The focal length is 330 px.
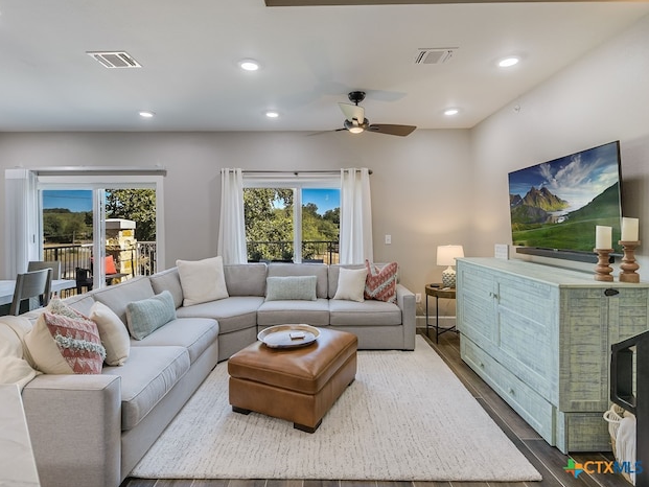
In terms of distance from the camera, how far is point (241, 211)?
4.44 metres

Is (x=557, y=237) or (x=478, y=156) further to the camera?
(x=478, y=156)

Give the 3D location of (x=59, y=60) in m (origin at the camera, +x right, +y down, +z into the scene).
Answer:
(-2.05, -1.41, 2.49)

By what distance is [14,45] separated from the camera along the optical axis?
7.47 ft

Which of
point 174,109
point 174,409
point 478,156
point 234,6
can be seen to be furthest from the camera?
point 478,156

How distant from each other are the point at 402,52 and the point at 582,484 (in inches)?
114

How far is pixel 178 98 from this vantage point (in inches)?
129

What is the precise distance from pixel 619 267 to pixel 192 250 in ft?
14.7

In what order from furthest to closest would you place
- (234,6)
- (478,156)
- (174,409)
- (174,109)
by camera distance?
(478,156), (174,109), (174,409), (234,6)

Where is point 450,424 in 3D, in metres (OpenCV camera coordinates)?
(0.87, 1.24, 2.24)

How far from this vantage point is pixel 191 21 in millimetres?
2016

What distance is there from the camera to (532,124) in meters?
3.09

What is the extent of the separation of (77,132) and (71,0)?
3.22 m

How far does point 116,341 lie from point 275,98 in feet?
8.32

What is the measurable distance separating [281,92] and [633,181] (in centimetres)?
281

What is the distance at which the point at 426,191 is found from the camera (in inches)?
177

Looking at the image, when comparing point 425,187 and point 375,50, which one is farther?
point 425,187

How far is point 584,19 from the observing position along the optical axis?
2.03m

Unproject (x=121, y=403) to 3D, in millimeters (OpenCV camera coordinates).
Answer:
(-1057, 835, 1701)

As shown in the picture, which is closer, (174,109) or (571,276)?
(571,276)

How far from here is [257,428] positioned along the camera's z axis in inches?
86.8

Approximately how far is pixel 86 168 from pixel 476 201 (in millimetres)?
5289

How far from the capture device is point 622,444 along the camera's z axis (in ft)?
5.79
